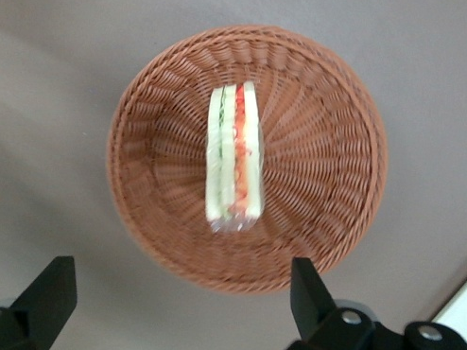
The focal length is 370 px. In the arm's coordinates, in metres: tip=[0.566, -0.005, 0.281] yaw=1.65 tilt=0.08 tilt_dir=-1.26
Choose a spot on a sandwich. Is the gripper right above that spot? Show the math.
Sandwich: pixel (235, 158)
Where the gripper would land: (215, 165)
Offset right in the picture ~ 0.020 m
Offset up in the picture ~ 0.006 m
Picture right, in the arm's axes = (cos(yaw), sin(yaw)) = (cos(1.65), sin(1.65)) = (-0.079, 0.997)
Picture up, in the arm's axes = (-sin(yaw), cos(yaw)) = (-0.997, -0.079)
Move = offset right * picture right + offset up * picture up = 0.020 * (-0.079, 0.997) + 0.006 * (-0.997, -0.079) = (-0.008, 0.019) m
New position = tip + move = (0.566, -0.005) + (-0.008, 0.019) = (0.558, 0.014) m
Distance to move = sqrt((-0.008)**2 + 0.019**2) = 0.021 m
Lined up (within 0.02 m)? 0.021 >= 0.02, so no
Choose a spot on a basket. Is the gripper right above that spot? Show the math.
Basket: pixel (323, 150)
Where the gripper would land: (215, 165)
Offset right in the picture ~ 0.117 m
Offset up in the picture ~ -0.003 m
Picture right, in the arm's axes = (cos(yaw), sin(yaw)) = (cos(1.65), sin(1.65)) = (-0.079, 0.997)
Picture up, in the arm's axes = (-sin(yaw), cos(yaw)) = (-0.997, -0.079)
Move = offset right * picture right + offset up * picture up = 0.117 * (-0.079, 0.997) + (-0.003) * (-0.997, -0.079) = (-0.006, 0.117) m
New position = tip + move = (0.566, -0.005) + (-0.006, 0.117) = (0.560, 0.112) m
Distance to move = sqrt((-0.006)**2 + 0.117**2) = 0.117 m
Lined up (within 0.02 m)? 0.117 >= 0.02, so no
